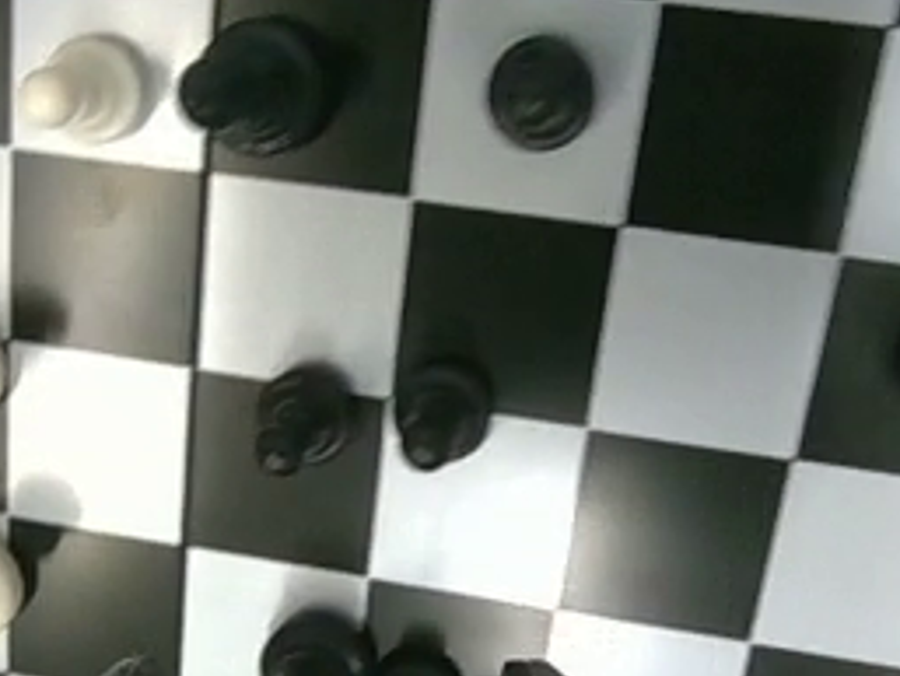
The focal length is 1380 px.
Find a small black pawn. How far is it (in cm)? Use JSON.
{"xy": [541, 85], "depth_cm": 19.3}
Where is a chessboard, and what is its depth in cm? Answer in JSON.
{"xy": [866, 78], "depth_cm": 18.9}
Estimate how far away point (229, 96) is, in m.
0.179
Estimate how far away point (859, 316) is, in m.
0.201
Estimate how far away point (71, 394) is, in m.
0.230
